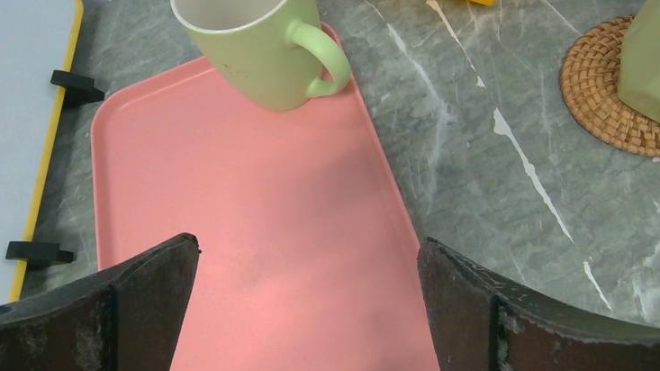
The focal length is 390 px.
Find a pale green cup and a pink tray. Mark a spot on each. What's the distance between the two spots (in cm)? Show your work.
Pale green cup: at (257, 4), depth: about 27.0 cm
Pink tray: at (304, 337), depth: about 24.6 cm
Offset across the image: about 22.6 cm
Depth offset = 27.0 - 24.6 = 2.4 cm
Distance = sqrt(offset across the image^2 + depth offset^2) = sqrt(22.6^2 + 2.4^2) = 22.7 cm
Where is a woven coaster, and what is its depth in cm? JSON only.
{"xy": [626, 130], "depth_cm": 24.2}
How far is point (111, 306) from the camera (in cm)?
8.9
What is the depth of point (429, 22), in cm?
30.6
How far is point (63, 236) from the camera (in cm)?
31.4
